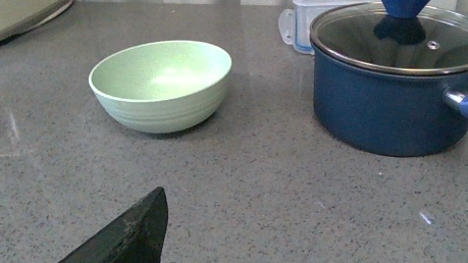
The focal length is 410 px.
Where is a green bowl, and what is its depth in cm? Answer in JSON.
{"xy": [157, 87], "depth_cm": 43.8}
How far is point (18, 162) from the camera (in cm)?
35.2
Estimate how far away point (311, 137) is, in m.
0.382
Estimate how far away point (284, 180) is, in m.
0.329
